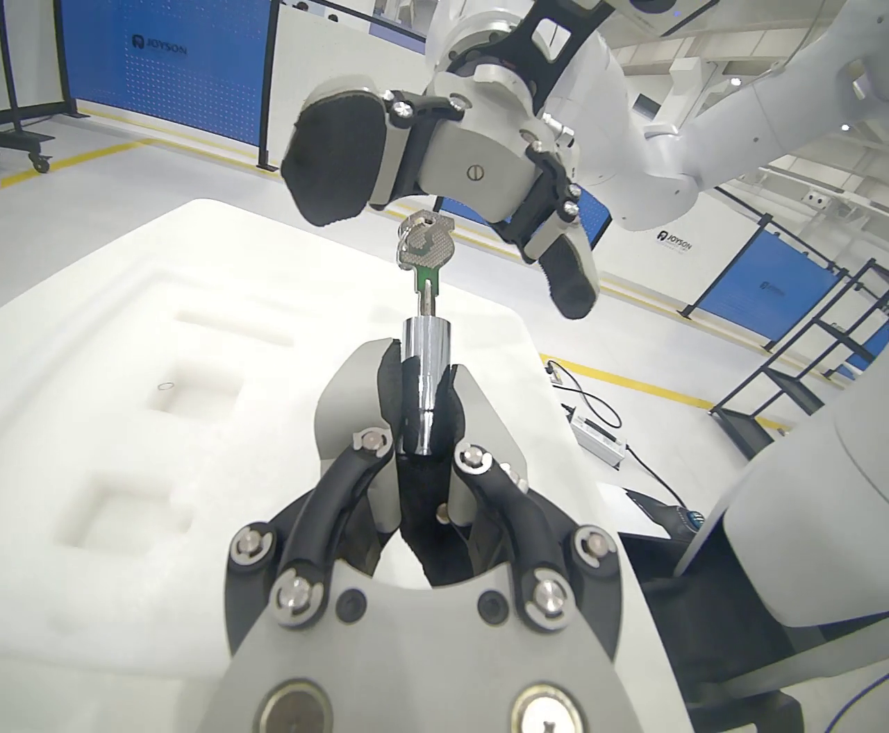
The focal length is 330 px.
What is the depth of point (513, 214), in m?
0.17
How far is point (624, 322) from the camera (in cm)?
264.0
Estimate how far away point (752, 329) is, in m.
3.48
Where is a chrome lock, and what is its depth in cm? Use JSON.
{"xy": [425, 409], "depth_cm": 11.4}
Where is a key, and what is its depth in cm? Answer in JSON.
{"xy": [425, 244], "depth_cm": 13.3}
